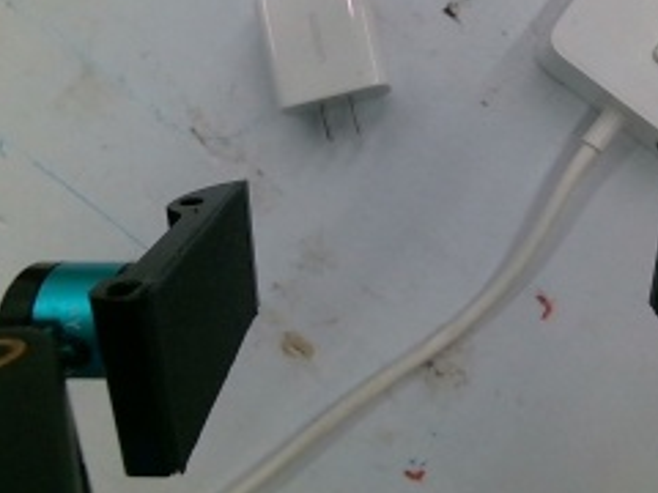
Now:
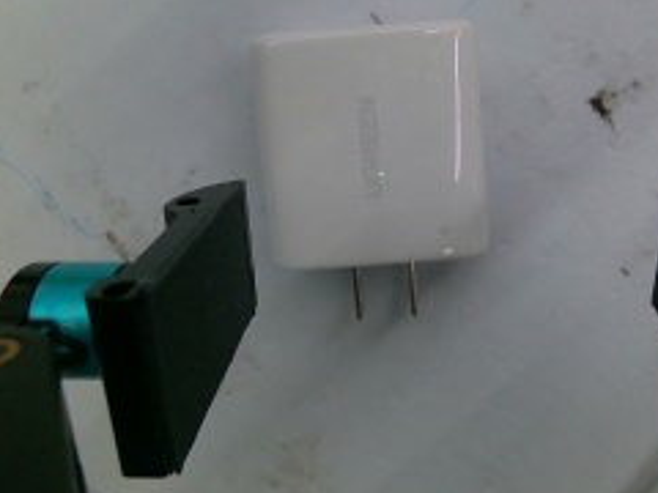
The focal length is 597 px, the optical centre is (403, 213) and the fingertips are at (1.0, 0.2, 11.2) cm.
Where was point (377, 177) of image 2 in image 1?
[323, 52]
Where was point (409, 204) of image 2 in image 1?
[341, 62]
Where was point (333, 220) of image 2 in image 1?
[304, 77]
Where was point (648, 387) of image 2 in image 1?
[514, 173]
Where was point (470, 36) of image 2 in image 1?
out of view
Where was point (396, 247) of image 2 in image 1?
[338, 85]
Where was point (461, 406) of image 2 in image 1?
[404, 200]
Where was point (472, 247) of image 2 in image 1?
[376, 79]
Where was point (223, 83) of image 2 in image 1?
[245, 34]
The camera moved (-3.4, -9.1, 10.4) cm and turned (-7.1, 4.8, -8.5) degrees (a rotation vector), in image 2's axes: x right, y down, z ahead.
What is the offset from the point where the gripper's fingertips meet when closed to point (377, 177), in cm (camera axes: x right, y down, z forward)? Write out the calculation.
Same point in image 1: (323, 52)
Lens distortion: small
With the camera's turn undone = (323, 52) rotated by (7.1, -4.8, 8.5) degrees = (299, -48)
Disparity in y = -48 − 177 = -225 px
Pixels from centre = -48 − 213 = -261 px
Depth = (focal length × move down − pixels from centre × move ahead) ÷ disparity = (597 × (-9.1) − (-261) × 10.4) ÷ (-225) = (-5432.7 − (-2714.4)) ÷ (-225) = -2718.3 ÷ (-225) = 12.1 cm
Right of the camera = (x − centre x) × depth ÷ focal length = (377 − 403) × 12.1 ÷ 597 = -0.5 cm
Down from the camera = (y − centre y) × depth ÷ focal length = (177 − 213) × 12.1 ÷ 597 = -0.7 cm
Offset = (right, down, depth) − fingertips = (-0.5, -0.7, 12.1) − (1.0, 0.2, 11.2) = (-1.5, -0.9, 0.9) cm
Between the fingers? maybe
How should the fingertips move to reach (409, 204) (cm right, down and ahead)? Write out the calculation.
Same point in image 1: (341, 62)
Lens distortion: small
With the camera's turn undone = (341, 62) rotated by (7.1, -4.8, 8.5) degrees = (316, -34)
Disparity in y = -34 − 204 = -238 px
Pixels from centre = -34 − 213 = -247 px
Depth = (focal length × move down − pixels from centre × move ahead) ÷ disparity = (597 × (-9.1) − (-247) × 10.4) ÷ (-238) = (-5432.7 − (-2568.8)) ÷ (-238) = -2863.9 ÷ (-238) = 12.0 cm
Right of the camera = (x − centre x) × depth ÷ focal length = (409 − 403) × 12.0 ÷ 597 = 0.1 cm
Down from the camera = (y − centre y) × depth ÷ focal length = (204 − 213) × 12.0 ÷ 597 = -0.2 cm
Offset = (right, down, depth) − fingertips = (0.1, -0.2, 12.0) − (1.0, 0.2, 11.2) = (-0.9, -0.4, 0.8) cm
Between the fingers? maybe
